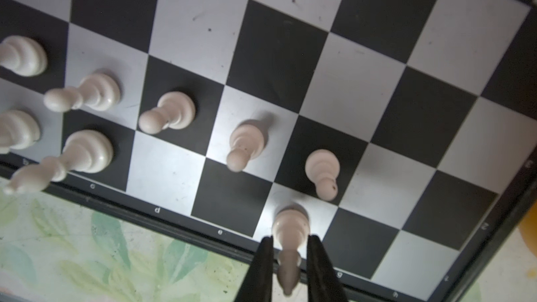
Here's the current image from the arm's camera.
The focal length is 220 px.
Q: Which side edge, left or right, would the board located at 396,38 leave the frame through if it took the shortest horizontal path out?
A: right
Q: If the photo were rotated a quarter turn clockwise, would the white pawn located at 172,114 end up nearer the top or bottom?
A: top
